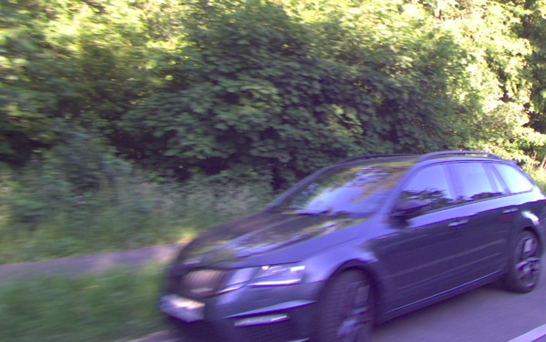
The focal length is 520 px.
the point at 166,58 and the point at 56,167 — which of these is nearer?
the point at 56,167

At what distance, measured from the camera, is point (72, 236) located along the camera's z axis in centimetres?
822

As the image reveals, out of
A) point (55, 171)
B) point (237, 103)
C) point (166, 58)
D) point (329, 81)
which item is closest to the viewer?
point (55, 171)

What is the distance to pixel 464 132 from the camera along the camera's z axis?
555 inches

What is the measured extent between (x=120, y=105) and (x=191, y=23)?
329cm

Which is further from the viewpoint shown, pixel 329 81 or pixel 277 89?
pixel 329 81

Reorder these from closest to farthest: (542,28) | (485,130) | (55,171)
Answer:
(55,171) < (485,130) < (542,28)

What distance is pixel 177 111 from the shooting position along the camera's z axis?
38.3 ft

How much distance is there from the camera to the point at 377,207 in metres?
5.65

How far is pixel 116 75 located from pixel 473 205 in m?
10.1

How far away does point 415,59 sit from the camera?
12884mm

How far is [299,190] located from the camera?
203 inches

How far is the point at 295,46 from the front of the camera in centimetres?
1128

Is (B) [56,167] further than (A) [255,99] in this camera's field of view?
No

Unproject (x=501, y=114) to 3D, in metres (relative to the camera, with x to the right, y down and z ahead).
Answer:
(8.17, -1.95, 17.75)

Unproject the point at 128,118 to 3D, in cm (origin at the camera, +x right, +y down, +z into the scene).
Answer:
(-321, -113, 1190)

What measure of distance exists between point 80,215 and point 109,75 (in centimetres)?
523

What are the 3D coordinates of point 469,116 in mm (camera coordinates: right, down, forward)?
(6760, -1782, 17150)

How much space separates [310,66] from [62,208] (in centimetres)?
533

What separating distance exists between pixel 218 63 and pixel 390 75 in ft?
14.6

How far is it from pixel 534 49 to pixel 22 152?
18895 millimetres

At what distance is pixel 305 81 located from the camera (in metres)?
10.4

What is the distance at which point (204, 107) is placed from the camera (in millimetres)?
10996
